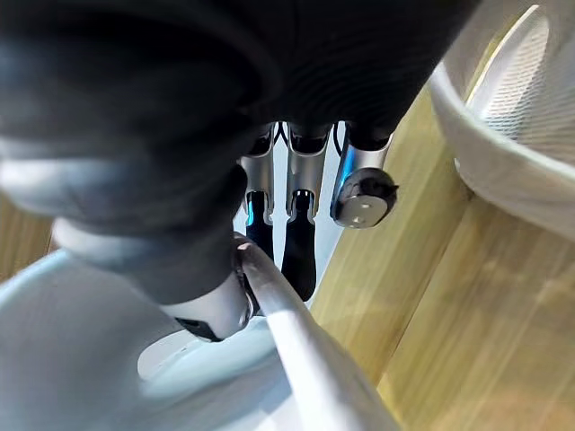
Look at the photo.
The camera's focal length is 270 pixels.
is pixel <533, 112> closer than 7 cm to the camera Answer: No.
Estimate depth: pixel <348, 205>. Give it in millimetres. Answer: It's about 119 mm away.
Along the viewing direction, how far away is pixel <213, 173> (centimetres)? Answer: 5 cm, roughly.
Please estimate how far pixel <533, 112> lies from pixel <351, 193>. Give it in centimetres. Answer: I'd say 13 cm.
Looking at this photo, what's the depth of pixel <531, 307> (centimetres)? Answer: Roughly 16 cm.
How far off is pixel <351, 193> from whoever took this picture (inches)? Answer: 5 in or so.
